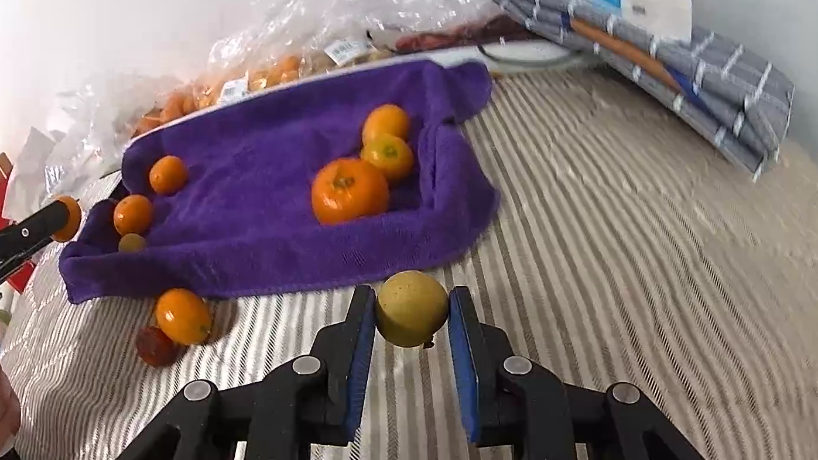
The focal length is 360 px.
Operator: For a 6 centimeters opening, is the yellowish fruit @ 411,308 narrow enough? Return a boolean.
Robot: True
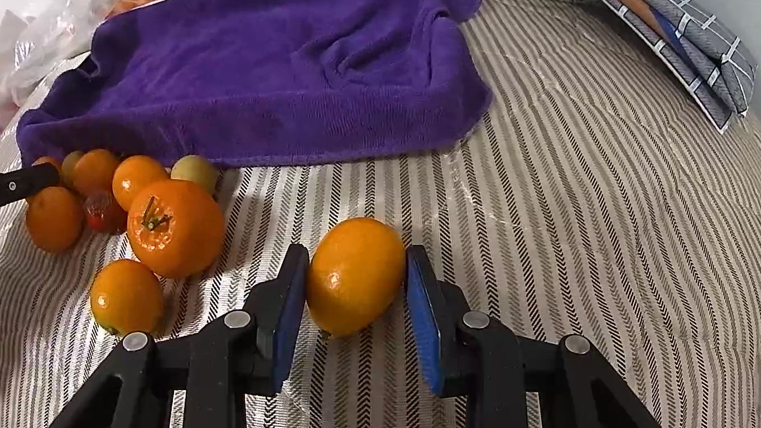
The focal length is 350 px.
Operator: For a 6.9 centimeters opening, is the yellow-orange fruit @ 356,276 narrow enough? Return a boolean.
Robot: True
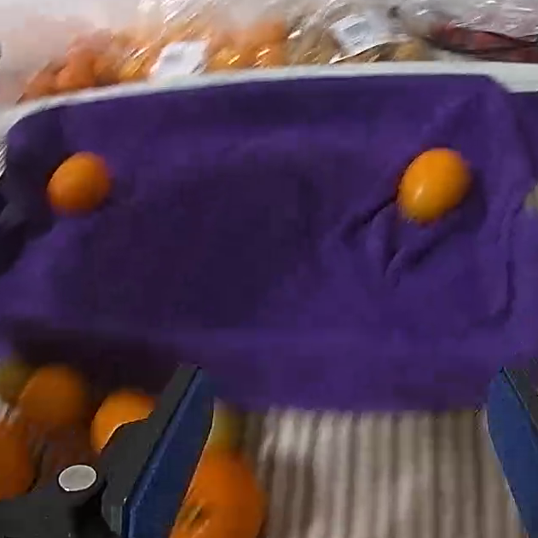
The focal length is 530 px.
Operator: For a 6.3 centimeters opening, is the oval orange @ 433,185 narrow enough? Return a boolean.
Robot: True
